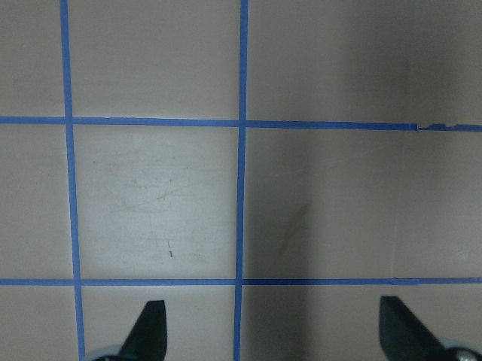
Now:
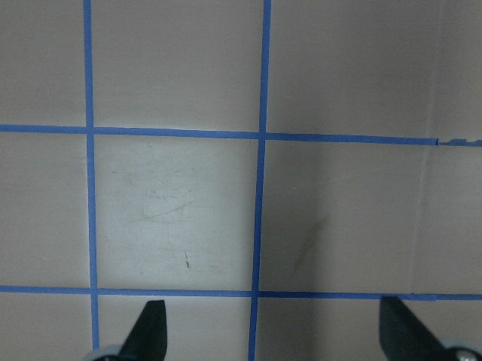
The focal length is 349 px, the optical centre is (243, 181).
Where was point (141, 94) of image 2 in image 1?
[119, 83]
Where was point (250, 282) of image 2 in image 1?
[234, 270]
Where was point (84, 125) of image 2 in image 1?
[63, 115]
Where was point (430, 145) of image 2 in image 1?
[410, 130]
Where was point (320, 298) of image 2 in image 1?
[304, 284]
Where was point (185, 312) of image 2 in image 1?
[170, 301]
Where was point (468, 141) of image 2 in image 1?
[447, 125]
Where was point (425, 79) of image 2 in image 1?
[403, 64]
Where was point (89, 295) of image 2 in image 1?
[72, 287]
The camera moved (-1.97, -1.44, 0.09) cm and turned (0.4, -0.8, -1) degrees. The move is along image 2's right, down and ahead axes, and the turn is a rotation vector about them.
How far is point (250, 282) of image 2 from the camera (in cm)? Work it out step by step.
Same point in image 1: (234, 270)
Lens distortion: small
With the camera's turn undone = (234, 270) rotated by (-0.4, 0.8, 1) degrees = (237, 272)
Disparity in x = 237 - 250 = -13 px
Pixels from centre = 237 - 243 = -6 px
Depth = (focal length · move right - pixels from centre · move ahead) / disparity = (349 · (-1.97) - (-6) · 0.09) / (-13) = (-687.53 - (-0.54)) / (-13) = -686.99 / (-13) = 52.8 cm
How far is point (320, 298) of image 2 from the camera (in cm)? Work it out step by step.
Same point in image 1: (304, 284)
Lens distortion: small
With the camera's turn undone = (304, 284) rotated by (-0.4, 0.8, 1) degrees = (307, 288)
Disparity in x = 307 - 320 = -13 px
Pixels from centre = 307 - 243 = 64 px
Depth = (focal length · move right - pixels from centre · move ahead) / disparity = (349 · (-1.97) - 64 · 0.09) / (-13) = (-687.53 - 5.76) / (-13) = -693.29 / (-13) = 53.3 cm
